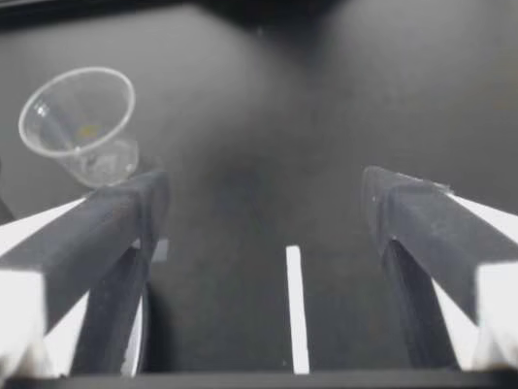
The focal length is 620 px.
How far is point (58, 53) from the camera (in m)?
0.636
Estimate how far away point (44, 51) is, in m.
0.640
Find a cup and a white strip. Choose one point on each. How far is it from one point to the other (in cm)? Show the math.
Cup: pixel (73, 121), depth ≈ 53.7 cm
White strip: pixel (293, 252), depth ≈ 45.9 cm
Offset in the image plane ≈ 21.3 cm
Depth offset = 53.7 − 45.9 = 7.8 cm
Total distance = √(offset in the image plane² + depth offset²) = √(21.3² + 7.8²) = 22.7 cm
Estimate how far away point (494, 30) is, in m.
0.566
